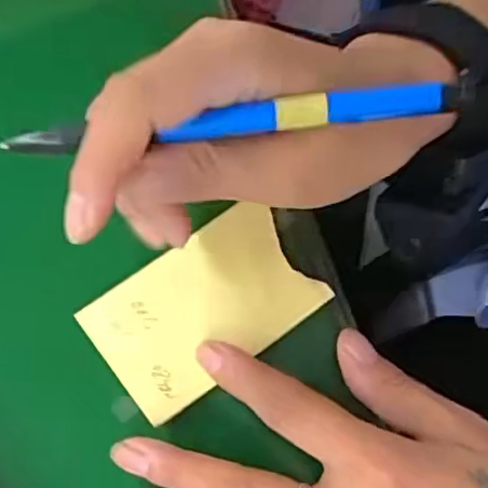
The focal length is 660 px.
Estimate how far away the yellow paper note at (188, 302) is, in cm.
26.4
